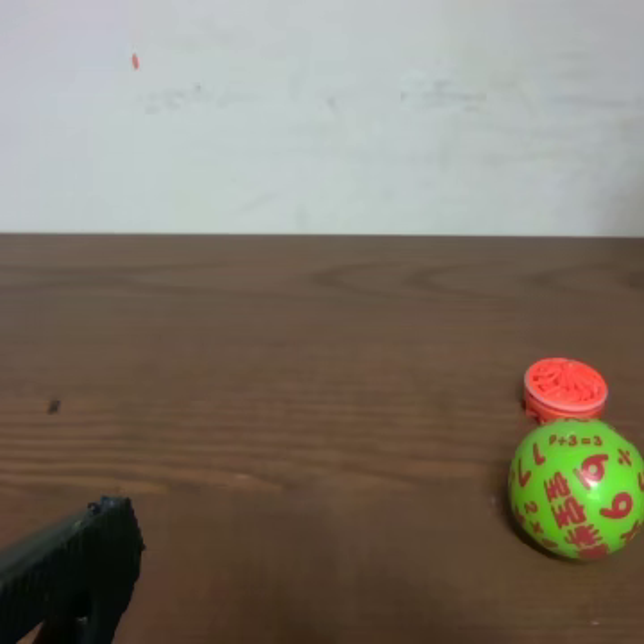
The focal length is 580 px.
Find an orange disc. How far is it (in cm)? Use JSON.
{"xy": [566, 385], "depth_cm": 36.7}
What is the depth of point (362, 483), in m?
0.327
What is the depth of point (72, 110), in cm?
54.0
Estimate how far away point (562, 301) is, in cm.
50.9
